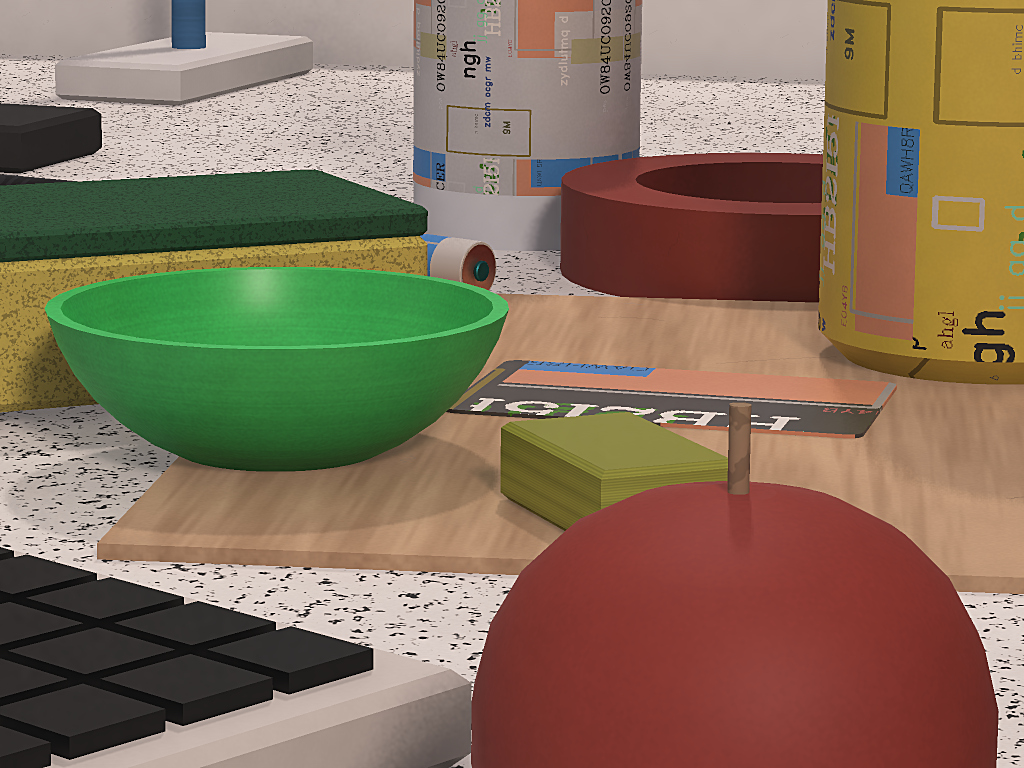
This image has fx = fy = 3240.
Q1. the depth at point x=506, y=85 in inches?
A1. Close to 34.2 inches.

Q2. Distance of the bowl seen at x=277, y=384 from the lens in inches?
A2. The bowl seen at x=277, y=384 sits about 22.9 inches away.

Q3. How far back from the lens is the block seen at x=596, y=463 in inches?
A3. 21.7 inches, roughly.

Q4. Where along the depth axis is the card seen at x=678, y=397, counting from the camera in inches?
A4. It's 26.5 inches away.

